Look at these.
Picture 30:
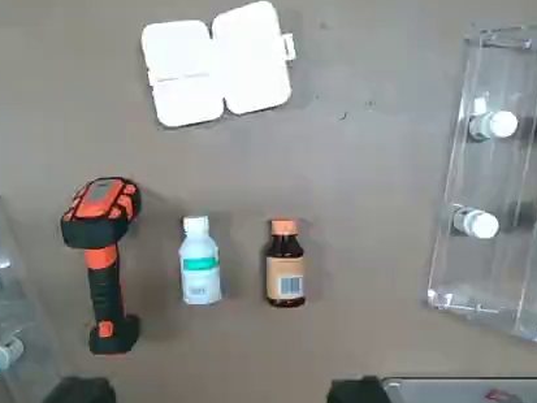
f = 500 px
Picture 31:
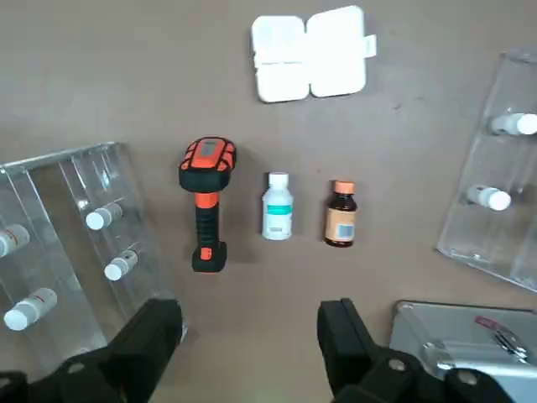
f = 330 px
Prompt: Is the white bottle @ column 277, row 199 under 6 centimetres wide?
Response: yes

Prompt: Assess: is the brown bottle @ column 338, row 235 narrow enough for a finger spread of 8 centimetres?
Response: yes

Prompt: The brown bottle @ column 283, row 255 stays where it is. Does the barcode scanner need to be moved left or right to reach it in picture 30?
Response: right

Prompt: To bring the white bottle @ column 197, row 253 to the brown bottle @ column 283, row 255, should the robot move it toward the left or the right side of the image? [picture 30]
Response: right

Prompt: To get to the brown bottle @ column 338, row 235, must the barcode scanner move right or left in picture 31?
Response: right

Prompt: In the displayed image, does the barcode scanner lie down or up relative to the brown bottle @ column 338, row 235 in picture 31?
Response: up

